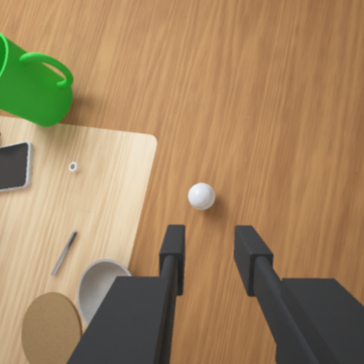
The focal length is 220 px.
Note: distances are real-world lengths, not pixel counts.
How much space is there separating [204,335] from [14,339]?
27.5 cm

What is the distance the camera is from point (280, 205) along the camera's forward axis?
0.223 meters

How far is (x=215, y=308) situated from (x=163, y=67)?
0.990ft

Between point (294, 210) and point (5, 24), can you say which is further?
point (5, 24)

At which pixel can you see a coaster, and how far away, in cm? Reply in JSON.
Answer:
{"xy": [50, 329], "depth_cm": 29.0}

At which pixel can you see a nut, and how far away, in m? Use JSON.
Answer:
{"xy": [73, 165], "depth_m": 0.320}

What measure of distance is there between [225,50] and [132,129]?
0.156 meters

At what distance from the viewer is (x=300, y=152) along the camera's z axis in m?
0.224

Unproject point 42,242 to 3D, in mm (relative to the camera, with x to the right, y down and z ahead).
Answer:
(-200, 87, 322)

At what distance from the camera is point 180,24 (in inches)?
11.75

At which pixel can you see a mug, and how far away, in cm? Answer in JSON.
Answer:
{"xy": [16, 79], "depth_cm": 27.2}

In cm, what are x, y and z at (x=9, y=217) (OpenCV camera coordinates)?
(-26.7, 5.4, 35.1)

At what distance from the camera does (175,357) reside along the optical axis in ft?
0.776

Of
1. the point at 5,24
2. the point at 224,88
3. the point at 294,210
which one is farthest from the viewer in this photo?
the point at 5,24

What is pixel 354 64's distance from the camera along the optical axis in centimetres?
21.8

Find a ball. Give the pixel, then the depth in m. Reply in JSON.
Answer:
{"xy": [202, 196], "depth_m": 0.223}

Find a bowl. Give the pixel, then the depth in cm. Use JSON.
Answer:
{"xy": [97, 285], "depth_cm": 27.5}

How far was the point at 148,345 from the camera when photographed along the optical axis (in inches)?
1.67

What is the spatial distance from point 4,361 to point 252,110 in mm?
468

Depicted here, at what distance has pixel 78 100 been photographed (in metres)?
0.340

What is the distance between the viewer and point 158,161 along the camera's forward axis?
278 millimetres
